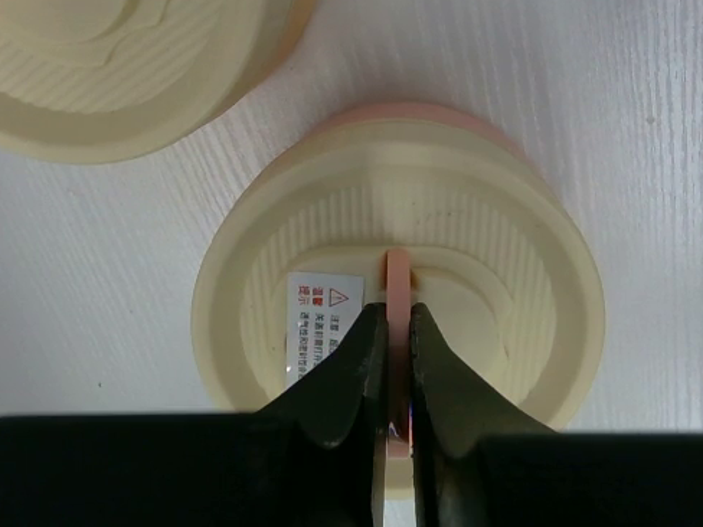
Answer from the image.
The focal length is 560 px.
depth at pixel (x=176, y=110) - 14cm
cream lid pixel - (x=500, y=244)
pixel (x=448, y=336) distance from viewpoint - 15cm
